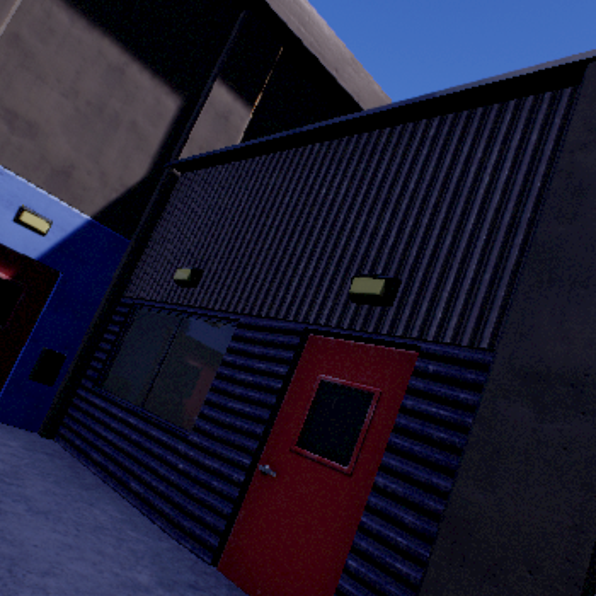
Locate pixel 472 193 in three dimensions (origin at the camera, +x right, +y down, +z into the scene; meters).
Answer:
(1.57, -0.93, 4.93)

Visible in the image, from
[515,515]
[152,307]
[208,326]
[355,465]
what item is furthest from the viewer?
[152,307]

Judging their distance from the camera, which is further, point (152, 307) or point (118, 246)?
point (118, 246)

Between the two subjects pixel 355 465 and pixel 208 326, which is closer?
pixel 355 465

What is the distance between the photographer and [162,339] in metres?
7.96

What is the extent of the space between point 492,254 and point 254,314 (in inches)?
115

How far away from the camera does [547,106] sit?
4783mm

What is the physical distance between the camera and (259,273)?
6.73m

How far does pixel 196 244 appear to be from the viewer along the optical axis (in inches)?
325

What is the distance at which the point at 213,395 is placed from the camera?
6.26 meters

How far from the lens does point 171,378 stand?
7314 mm

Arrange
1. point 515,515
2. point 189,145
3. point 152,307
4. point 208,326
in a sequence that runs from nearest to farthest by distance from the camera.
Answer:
point 515,515, point 208,326, point 152,307, point 189,145

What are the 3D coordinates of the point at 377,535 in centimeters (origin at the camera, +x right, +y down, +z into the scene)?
(60, 181, 403)

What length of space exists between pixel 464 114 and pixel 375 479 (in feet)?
11.9

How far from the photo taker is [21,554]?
3.73m

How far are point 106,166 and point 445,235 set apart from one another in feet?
21.2

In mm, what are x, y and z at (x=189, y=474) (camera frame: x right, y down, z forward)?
(-1187, 1951, 5913)

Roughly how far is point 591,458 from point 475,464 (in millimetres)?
713

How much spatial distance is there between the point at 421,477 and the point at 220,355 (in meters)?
3.40

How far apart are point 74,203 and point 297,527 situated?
21.6ft

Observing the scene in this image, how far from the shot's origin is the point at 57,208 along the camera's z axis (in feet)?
28.8

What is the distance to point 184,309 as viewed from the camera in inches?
301

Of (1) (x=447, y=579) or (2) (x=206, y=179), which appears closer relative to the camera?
(1) (x=447, y=579)
